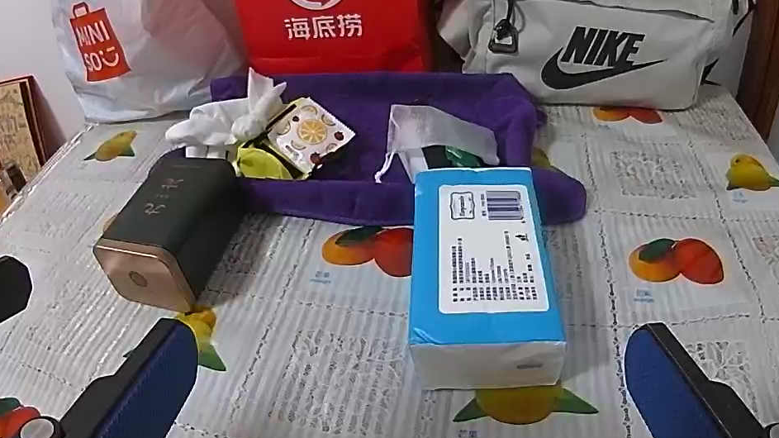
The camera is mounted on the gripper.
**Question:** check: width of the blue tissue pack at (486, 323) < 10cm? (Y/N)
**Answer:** Y

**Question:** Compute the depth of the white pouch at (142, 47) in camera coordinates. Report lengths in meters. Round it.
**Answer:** about 0.52m

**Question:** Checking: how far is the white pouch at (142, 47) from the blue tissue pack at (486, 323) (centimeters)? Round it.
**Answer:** about 49cm

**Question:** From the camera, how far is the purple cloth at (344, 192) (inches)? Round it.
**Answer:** about 17in

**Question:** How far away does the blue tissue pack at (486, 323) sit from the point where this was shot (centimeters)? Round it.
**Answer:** about 27cm

